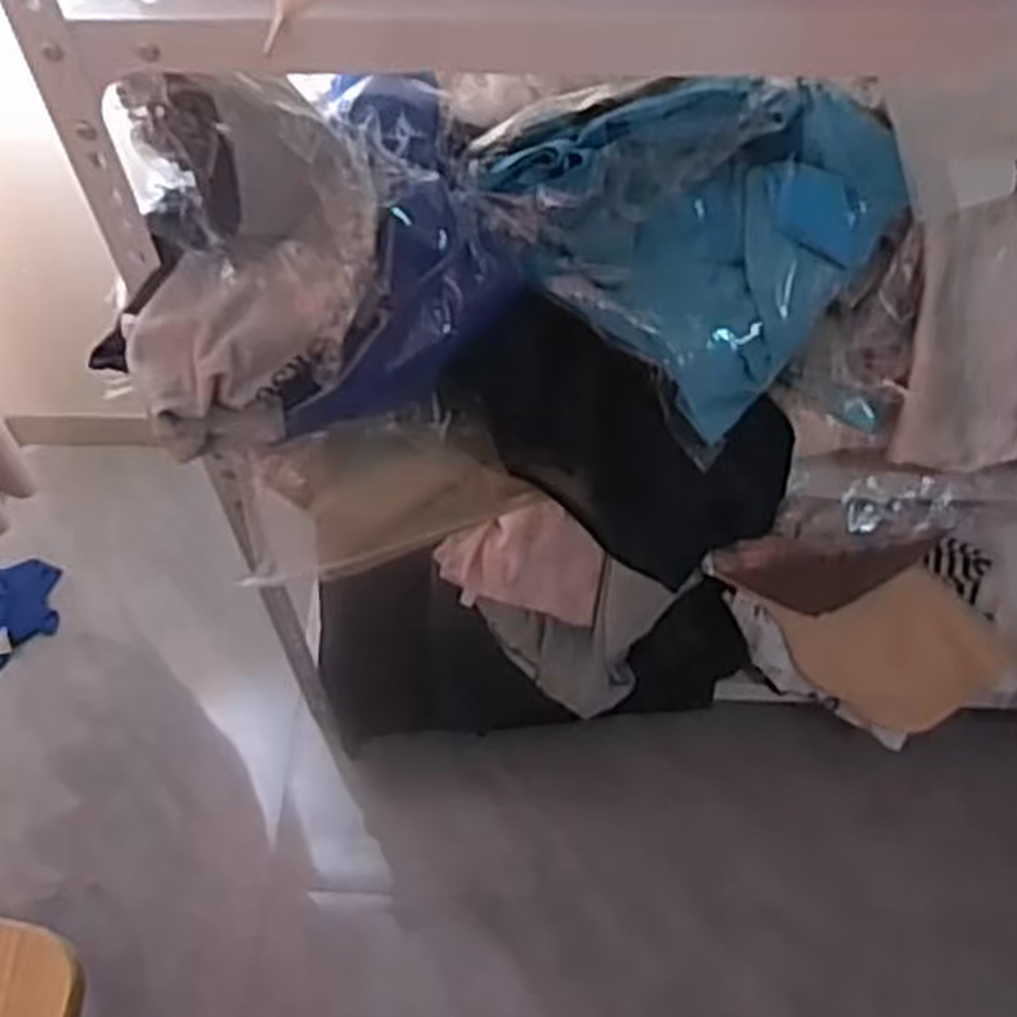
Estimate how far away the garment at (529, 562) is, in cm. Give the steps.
Endpoints: (434, 557), (604, 557)
Actual size ≈ 19.9 cm
Size in pixels = 604 - 434 = 170 px
Focal length ≈ 1070 px
Depth = focal length * actual size / size in pixels = 1070 * 19.9 / 170 = 125.3 cm
